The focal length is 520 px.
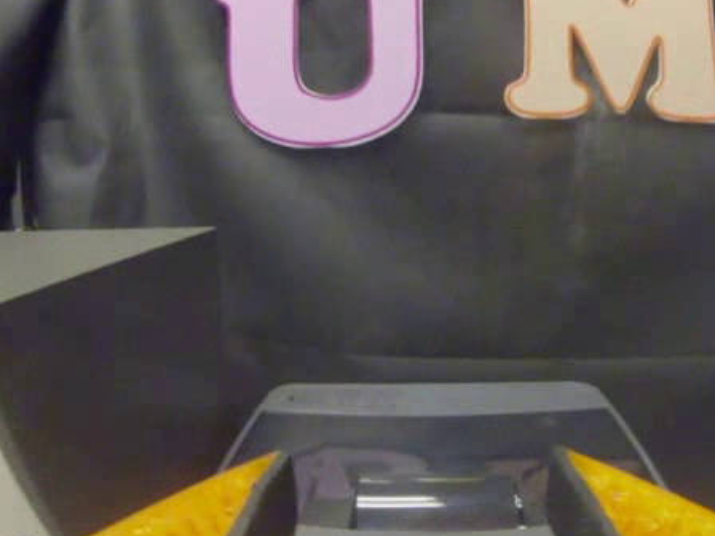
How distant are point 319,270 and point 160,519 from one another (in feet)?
1.978

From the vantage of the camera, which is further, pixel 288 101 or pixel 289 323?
pixel 289 323

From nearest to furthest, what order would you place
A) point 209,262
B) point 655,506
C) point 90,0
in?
point 655,506
point 209,262
point 90,0

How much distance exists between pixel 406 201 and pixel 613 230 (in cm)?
27.0

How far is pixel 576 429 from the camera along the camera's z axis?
0.439m

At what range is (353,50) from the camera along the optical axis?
60.8cm

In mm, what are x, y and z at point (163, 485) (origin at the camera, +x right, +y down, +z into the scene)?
(-151, 185, 343)

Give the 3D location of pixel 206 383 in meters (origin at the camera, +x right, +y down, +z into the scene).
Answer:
(-0.138, 0.118, 0.447)

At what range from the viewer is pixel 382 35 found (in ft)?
1.925

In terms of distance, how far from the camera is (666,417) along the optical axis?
666 mm

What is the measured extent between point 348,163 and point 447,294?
0.764ft

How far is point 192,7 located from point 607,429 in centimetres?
79.8

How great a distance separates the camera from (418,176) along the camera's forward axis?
0.635 m

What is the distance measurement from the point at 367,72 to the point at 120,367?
0.491m

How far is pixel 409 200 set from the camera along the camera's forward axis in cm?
64.9

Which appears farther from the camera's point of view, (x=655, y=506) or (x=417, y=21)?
(x=417, y=21)

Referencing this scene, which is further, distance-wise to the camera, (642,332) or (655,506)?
(642,332)

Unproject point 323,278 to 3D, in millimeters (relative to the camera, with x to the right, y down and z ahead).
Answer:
(-47, 16, 706)

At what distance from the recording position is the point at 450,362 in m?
0.703

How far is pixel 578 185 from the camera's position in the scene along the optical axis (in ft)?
1.966

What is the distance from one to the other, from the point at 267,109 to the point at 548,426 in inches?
21.65

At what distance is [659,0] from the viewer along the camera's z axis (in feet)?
1.657

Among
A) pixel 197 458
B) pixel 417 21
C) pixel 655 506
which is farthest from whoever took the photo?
pixel 417 21
